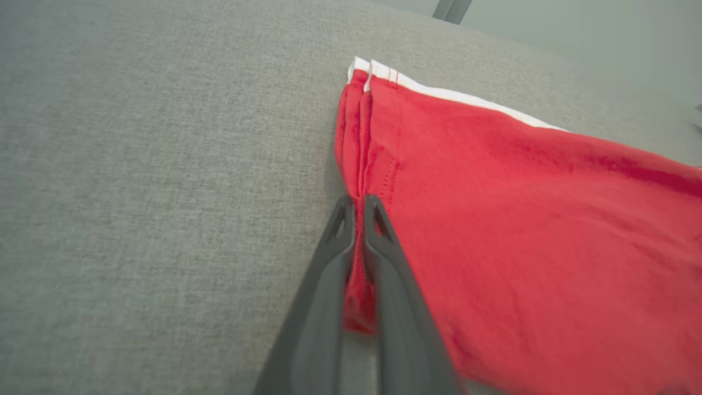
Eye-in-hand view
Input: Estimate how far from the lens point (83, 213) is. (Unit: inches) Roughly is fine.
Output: Maybe 4 in.
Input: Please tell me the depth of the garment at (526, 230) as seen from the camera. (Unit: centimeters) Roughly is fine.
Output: It's about 13 cm away.
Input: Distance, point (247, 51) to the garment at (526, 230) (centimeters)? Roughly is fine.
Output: Approximately 20 cm.
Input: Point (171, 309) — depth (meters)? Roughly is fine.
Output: Estimated at 0.09 m.
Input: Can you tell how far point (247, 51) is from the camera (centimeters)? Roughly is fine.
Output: Looks like 17 cm.
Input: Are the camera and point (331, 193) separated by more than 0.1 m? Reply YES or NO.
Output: YES
